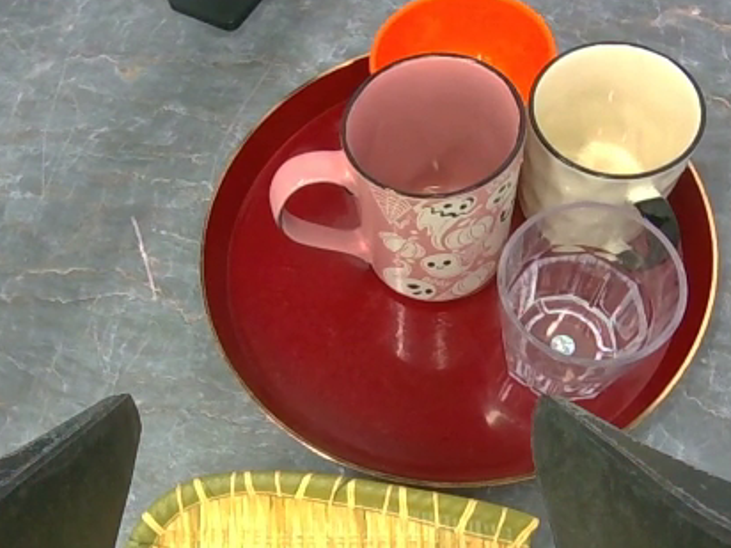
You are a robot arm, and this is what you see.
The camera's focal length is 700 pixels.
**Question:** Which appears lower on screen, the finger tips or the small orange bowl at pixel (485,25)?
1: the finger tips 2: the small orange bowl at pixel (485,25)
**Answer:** 1

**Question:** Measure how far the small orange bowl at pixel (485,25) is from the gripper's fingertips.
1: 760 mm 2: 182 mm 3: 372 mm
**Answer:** 3

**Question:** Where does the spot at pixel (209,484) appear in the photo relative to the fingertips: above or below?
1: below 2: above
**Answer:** 1

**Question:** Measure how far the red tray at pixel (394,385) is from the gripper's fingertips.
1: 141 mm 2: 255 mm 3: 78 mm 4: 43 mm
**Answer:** 2

